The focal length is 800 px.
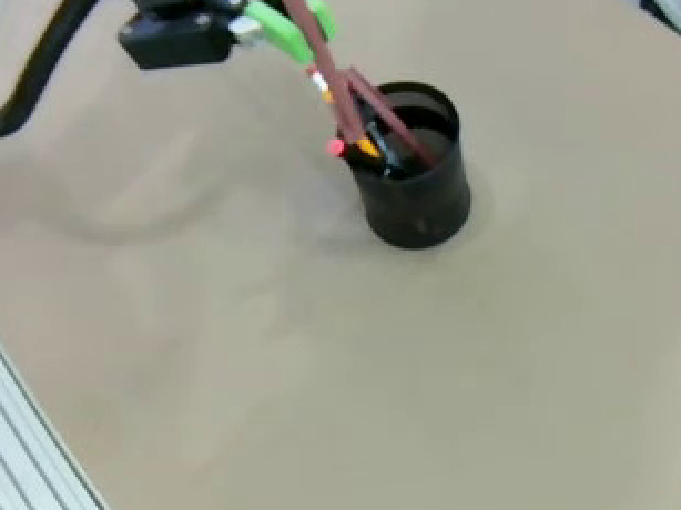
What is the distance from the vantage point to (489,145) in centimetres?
62.8

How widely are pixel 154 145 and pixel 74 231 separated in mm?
103

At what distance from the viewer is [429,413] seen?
1.784 ft

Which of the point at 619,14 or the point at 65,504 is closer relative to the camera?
the point at 619,14

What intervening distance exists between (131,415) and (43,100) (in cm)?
35.3

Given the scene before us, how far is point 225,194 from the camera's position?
66.1cm

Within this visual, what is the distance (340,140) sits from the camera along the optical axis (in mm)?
523

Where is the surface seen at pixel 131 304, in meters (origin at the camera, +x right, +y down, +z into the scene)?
(-0.168, 0.037, 0.635)

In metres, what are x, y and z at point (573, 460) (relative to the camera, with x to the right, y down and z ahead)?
(0.155, 0.135, 0.507)

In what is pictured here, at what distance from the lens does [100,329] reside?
63.2cm

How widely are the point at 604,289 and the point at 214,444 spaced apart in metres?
0.304

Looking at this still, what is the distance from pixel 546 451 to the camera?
51.4 cm

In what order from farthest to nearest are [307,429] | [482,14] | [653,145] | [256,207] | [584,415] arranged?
1. [482,14]
2. [256,207]
3. [653,145]
4. [307,429]
5. [584,415]

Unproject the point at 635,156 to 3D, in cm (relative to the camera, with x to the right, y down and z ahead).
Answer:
(22.7, -8.1, 59.7)

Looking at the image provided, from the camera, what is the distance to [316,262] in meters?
0.614

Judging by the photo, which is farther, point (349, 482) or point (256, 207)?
point (256, 207)

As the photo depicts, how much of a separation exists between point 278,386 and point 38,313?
230 millimetres

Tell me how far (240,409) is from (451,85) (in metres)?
0.314

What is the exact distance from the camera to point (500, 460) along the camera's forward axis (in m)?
0.518

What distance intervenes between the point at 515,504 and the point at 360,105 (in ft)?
0.936

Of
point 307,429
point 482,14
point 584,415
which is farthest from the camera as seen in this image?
point 482,14

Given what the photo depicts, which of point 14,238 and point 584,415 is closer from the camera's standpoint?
point 584,415

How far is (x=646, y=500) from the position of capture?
48.4 cm
